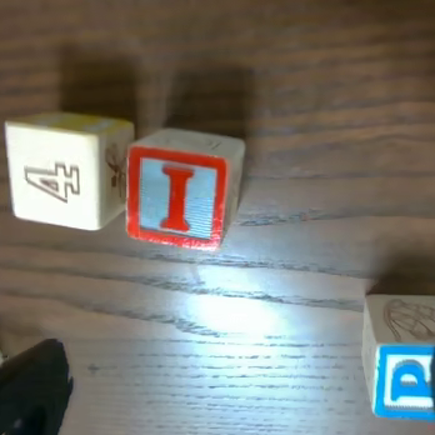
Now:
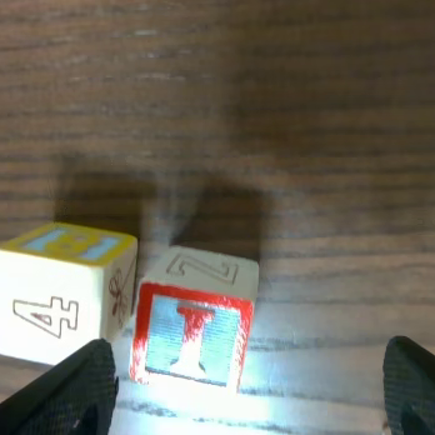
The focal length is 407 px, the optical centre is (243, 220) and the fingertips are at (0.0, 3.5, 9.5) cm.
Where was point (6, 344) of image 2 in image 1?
[24, 209]
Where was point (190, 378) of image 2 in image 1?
[177, 234]
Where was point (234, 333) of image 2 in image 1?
[214, 191]
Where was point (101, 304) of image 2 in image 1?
[99, 170]
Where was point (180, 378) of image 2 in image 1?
[169, 234]
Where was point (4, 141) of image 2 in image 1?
[10, 38]
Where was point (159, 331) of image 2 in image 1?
[148, 192]
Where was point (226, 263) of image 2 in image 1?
[212, 139]
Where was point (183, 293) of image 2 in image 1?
[166, 154]
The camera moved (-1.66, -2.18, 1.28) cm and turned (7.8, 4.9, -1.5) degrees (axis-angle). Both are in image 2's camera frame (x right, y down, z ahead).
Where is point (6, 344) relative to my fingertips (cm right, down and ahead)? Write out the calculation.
Same point in image 1: (24, 209)
Lens distortion: small
Without the rotation = (24, 209) rotated by (-7.8, -4.9, 1.5) degrees = (-25, 259)
Shift in y = 259 - 344 = -85 px
Pixels from centre = 259 - 220 = 39 px
Depth = (focal length * move down - pixels from centre * move ahead) / shift = (407 * (-2.18) - 39 * 1.28) / (-85) = (-887.26 - 49.92) / (-85) = -937.18 / (-85) = 11.0 cm
Right of the camera = (x - centre x) * depth / focal length = (6 - 243) * 11.0 / 407 = -6.4 cm
Down from the camera = (y - centre y) * depth / focal length = (344 - 220) * 11.0 / 407 = 3.4 cm
From the fingertips = (right, down, depth) - fingertips = (-6.4, 3.4, 11.0) - (0.0, 3.5, 9.5) = (-6.4, -0.1, 1.5) cm
Between the fingers? no
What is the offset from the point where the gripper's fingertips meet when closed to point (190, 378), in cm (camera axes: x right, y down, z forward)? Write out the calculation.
Same point in image 1: (177, 234)
Lens distortion: small
Without the rotation = (177, 234) rotated by (-7.8, -4.9, 1.5) degrees = (138, 289)
Shift in y = 289 - 378 = -89 px
Pixels from centre = 289 - 220 = 69 px
Depth = (focal length * move down - pixels from centre * move ahead) / shift = (407 * (-2.18) - 69 * 1.28) / (-89) = (-887.26 - 88.32) / (-89) = -975.58 / (-89) = 11.0 cm
Right of the camera = (x - centre x) * depth / focal length = (190 - 243) * 11.0 / 407 = -1.4 cm
Down from the camera = (y - centre y) * depth / focal length = (378 - 220) * 11.0 / 407 = 4.3 cm
From the fingertips = (right, down, depth) - fingertips = (-1.4, 4.3, 11.0) - (0.0, 3.5, 9.5) = (-1.4, 0.8, 1.5) cm
Between the fingers? maybe
